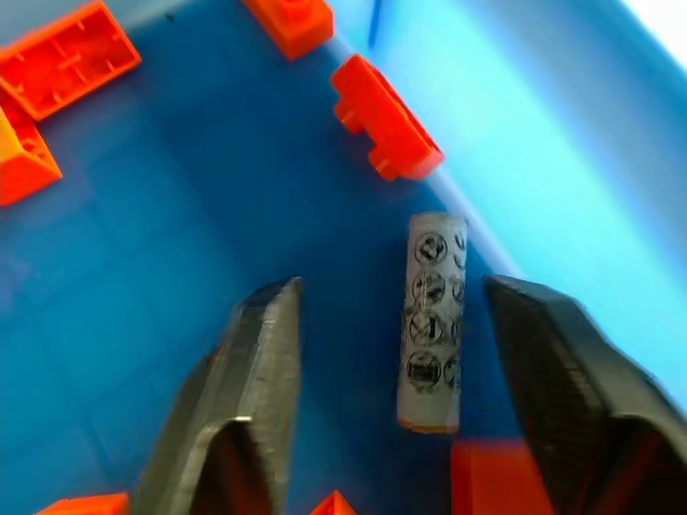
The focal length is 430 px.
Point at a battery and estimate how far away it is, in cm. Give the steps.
Pixel: (437, 241)
Opposite edges: (427, 432), (437, 212)
Size in the image = sqrt((437 - 427)^2 + (432 - 212)^2) = 220 px
True size: about 5.0 cm
Distance = focal length * true size / size in the image = 430 * 5.0 / 220 = 9.8 cm
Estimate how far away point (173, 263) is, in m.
0.110
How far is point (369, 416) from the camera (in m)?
0.098
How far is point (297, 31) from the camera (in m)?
0.115
